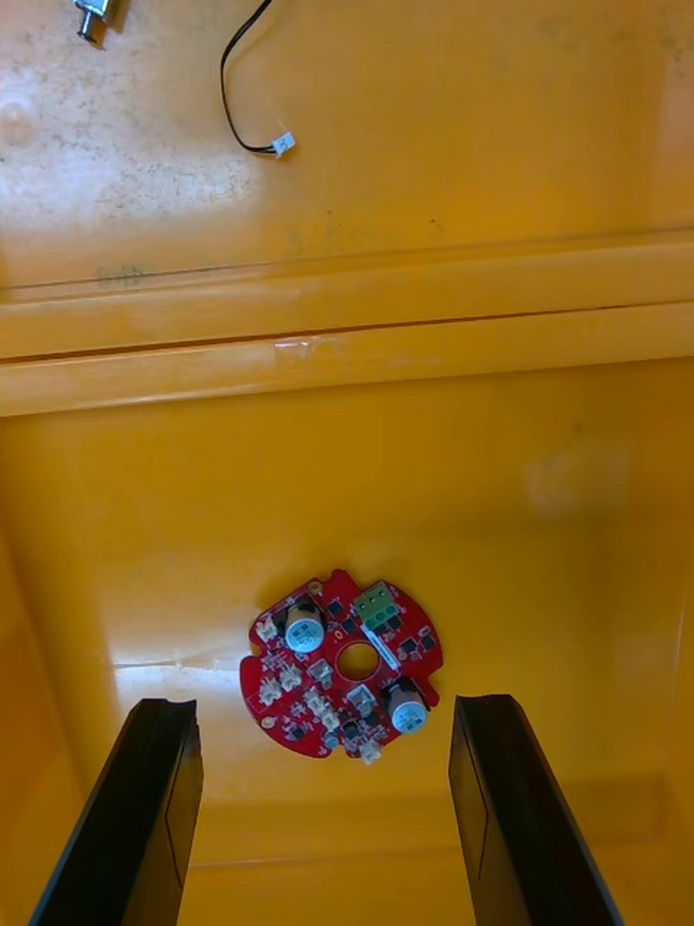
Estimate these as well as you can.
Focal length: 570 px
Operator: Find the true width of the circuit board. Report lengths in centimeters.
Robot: 9.1
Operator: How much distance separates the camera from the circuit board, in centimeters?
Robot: 25.8
